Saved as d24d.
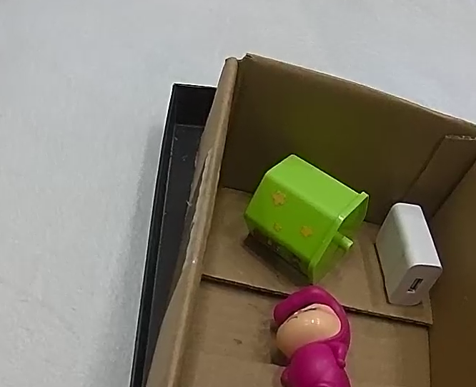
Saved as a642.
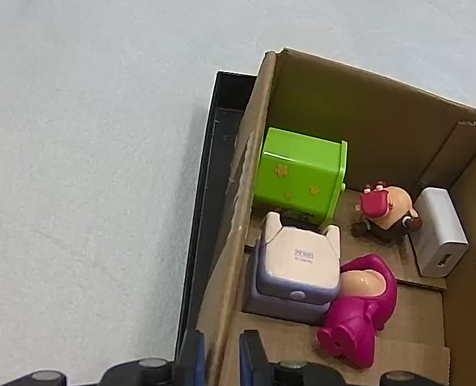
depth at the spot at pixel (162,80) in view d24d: 41cm
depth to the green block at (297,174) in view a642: 27cm
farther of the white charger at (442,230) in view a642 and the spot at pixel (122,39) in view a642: the spot at pixel (122,39) in view a642
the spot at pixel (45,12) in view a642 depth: 44cm
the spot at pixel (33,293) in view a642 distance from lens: 25cm
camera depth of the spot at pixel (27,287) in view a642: 25cm
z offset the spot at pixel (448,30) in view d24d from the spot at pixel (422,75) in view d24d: 8cm
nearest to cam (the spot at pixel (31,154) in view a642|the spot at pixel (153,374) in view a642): the spot at pixel (153,374) in view a642
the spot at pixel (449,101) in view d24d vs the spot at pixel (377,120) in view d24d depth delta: 19cm
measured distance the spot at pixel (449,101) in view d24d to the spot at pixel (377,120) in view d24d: 23cm
